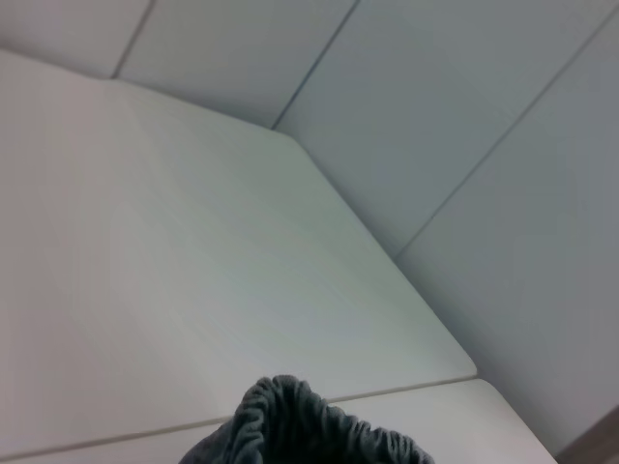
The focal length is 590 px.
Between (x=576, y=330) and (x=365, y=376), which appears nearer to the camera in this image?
(x=365, y=376)

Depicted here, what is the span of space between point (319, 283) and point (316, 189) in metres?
0.296

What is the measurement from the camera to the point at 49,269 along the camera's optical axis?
0.524 metres

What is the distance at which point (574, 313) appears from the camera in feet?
2.688

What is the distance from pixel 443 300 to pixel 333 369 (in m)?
0.365

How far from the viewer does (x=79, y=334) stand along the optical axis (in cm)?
48.5

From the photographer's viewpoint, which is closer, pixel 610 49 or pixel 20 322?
pixel 20 322

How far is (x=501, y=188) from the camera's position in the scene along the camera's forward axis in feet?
2.924

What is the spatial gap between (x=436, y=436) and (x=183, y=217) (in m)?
0.386

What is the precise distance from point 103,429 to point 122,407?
2.6 cm

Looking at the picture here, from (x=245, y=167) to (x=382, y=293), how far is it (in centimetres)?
29.3

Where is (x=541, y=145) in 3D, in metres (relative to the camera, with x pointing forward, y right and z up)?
(0.855, 0.343, 0.128)

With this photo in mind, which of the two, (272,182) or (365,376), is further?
(272,182)

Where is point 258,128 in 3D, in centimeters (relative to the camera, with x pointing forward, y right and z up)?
(111.2, -8.3, 20.1)

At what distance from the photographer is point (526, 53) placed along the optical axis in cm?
87.2

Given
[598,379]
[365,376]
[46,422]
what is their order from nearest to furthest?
[46,422]
[365,376]
[598,379]

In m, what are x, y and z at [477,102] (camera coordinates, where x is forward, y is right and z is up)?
(0.921, 0.271, 0.205)

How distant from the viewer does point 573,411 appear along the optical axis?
0.818 metres

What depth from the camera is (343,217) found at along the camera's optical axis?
3.307 ft

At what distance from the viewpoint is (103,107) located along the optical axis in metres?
0.818

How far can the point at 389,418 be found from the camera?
63.8 cm

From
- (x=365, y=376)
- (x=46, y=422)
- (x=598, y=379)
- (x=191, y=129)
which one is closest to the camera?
(x=46, y=422)

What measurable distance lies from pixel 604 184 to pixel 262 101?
59.7 cm
